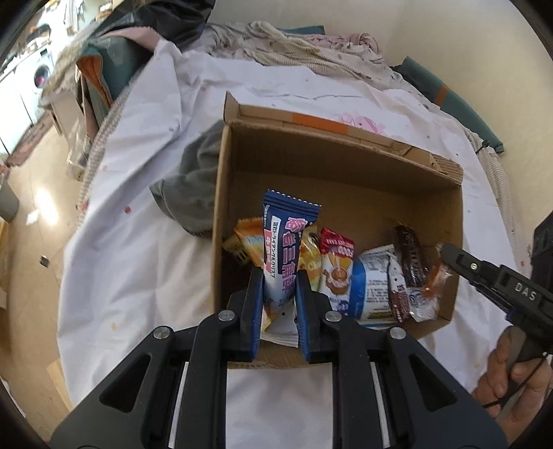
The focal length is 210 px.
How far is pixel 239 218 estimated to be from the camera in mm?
236

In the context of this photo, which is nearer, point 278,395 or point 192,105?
point 278,395

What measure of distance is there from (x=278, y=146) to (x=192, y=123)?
273 mm

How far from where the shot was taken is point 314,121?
313 mm

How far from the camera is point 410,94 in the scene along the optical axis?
0.695 metres

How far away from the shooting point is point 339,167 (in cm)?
21.3

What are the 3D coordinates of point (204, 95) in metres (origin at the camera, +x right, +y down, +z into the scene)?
(-0.150, -0.261, 0.365)

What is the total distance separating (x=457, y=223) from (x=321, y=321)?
248 mm

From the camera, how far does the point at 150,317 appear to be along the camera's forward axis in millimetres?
195

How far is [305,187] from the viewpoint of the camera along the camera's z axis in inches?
9.94

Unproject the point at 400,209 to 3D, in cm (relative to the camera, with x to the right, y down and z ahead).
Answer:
(18.4, -1.7, 28.0)

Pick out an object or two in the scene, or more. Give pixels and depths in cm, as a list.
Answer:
- blue snack bar [281,241]: 10.3 cm
- cardboard box [345,165]: 20.5 cm

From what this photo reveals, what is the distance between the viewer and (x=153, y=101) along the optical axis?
0.999 ft

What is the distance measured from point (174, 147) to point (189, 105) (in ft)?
0.352

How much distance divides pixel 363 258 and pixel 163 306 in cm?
23.7

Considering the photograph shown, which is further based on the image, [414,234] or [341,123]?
[341,123]

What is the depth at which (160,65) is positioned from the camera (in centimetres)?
28.7

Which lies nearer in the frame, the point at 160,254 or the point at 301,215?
the point at 301,215
